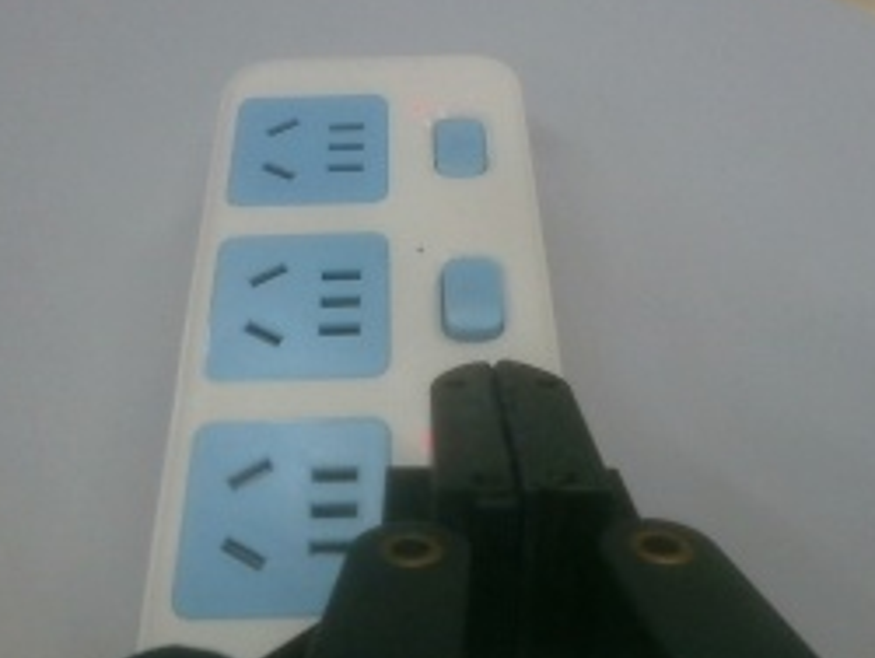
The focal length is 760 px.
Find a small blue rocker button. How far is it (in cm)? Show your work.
Position in the image: (470, 274)
Edges: (442, 299), (502, 299)
Apparent size = 502 - 442 = 60 px
Actual size ≈ 1.1 cm
Distance from the camera = focal length · actual size / apparent size = 760 · 1.1 / 60 = 13.9 cm
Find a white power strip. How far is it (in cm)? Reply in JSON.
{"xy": [372, 281], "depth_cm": 15.0}
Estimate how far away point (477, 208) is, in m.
0.160
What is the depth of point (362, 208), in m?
0.159
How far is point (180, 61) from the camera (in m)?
0.225
